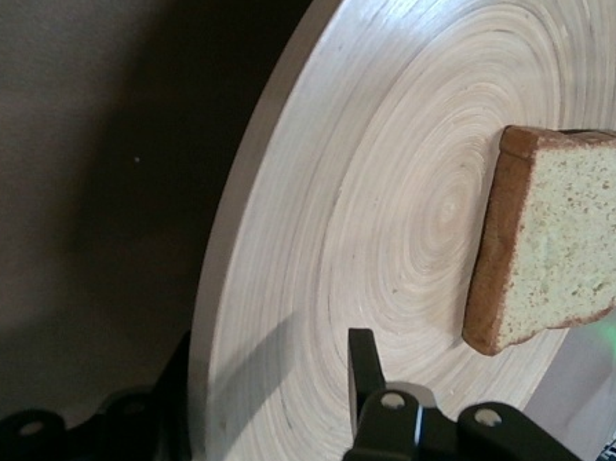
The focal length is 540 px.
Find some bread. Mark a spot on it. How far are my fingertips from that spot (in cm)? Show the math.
Where the fingertips would meet: pixel (280, 359), depth: about 16.4 cm
Bread: pixel (580, 202), depth: about 27.1 cm
Ahead = object depth - fingertip depth = 27.1 - 16.4 = 10.7 cm
Right of the fingertips: about 14.6 cm
Down from the fingertips: about -3.9 cm
Total distance = sqrt(ahead^2 + right^2 + down^2) = sqrt(10.7^2 + 14.6^2 + (-3.9)^2) = 18.5 cm
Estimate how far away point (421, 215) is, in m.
0.223
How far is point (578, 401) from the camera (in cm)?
68.0
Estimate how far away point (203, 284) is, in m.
0.114
